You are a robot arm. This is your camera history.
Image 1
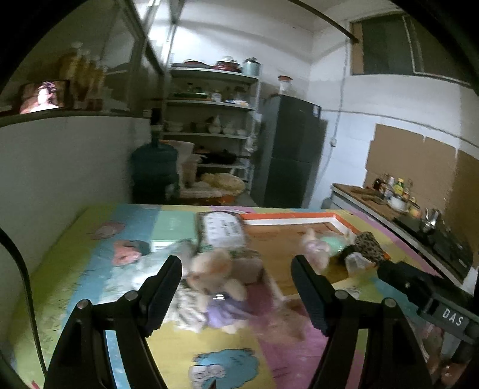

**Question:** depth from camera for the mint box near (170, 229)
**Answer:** 256 millimetres

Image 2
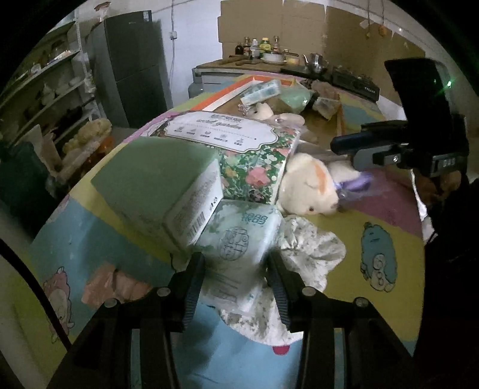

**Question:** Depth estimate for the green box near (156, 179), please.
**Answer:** 104 millimetres

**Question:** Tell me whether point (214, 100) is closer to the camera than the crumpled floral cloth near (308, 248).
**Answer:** nope

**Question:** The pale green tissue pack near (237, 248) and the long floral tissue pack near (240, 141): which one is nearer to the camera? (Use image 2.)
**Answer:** the pale green tissue pack

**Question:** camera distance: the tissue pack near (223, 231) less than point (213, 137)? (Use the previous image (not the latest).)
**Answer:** yep

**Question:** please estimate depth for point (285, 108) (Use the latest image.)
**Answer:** 264 millimetres

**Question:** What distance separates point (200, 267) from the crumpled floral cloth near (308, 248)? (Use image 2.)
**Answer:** 76 millimetres

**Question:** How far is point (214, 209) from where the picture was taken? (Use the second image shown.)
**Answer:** 131 millimetres

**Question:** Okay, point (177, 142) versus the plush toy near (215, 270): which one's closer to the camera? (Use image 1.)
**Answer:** the plush toy near (215, 270)

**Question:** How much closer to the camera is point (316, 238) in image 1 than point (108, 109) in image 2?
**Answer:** 1082 millimetres

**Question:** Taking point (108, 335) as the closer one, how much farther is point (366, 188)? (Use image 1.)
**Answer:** 1115 millimetres

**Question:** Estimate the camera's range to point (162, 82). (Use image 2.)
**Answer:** 1676 millimetres

